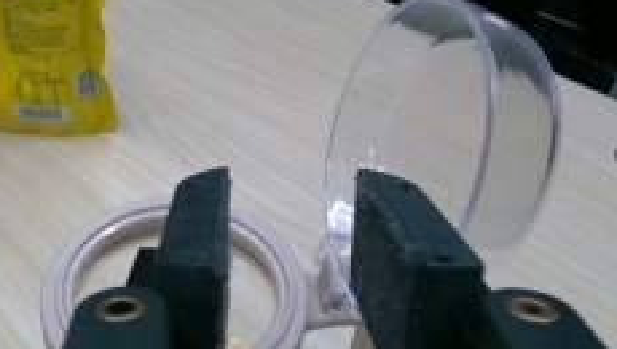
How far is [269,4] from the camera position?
1.897 feet

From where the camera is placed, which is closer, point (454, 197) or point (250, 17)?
point (454, 197)

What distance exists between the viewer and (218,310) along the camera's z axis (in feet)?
0.249

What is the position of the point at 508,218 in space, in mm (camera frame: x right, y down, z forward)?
(41, 9, 127)

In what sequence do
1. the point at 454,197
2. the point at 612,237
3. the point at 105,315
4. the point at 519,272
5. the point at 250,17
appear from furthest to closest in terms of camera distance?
1. the point at 250,17
2. the point at 612,237
3. the point at 519,272
4. the point at 454,197
5. the point at 105,315

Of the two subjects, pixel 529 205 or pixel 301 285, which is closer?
pixel 529 205

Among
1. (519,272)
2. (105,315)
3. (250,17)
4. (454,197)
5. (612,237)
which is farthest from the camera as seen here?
(250,17)

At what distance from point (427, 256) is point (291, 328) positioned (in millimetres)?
98

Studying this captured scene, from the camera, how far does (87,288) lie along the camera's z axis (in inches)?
6.91

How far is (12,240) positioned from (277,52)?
0.930ft

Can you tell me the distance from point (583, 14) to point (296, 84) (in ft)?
5.440

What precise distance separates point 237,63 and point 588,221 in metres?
0.278

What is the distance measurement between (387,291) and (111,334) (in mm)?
40

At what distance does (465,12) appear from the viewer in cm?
13.5

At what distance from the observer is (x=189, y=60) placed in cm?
46.8

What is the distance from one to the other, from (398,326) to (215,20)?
0.488 metres

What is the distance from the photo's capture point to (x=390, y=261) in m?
0.085

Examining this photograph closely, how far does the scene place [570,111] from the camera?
507 millimetres

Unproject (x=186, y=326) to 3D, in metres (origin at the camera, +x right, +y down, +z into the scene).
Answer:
(-0.016, 0.020, 0.076)

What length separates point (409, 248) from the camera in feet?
0.262

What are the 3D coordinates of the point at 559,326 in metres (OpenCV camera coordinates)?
(0.028, 0.017, 0.070)

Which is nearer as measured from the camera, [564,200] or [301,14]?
[564,200]

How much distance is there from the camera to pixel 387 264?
8.6cm
